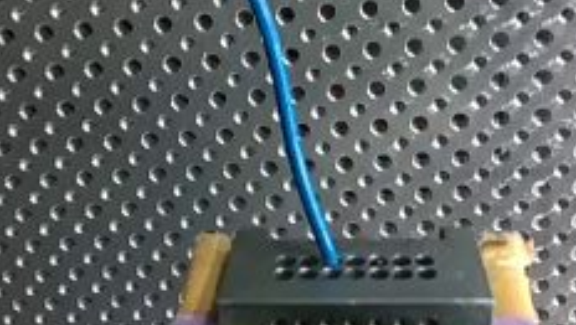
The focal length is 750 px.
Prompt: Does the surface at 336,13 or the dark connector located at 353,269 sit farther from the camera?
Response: the surface at 336,13

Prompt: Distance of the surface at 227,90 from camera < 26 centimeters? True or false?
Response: false

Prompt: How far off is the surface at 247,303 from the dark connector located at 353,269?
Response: 1.7 centimeters

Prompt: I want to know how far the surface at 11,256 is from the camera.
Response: 44.2 centimeters

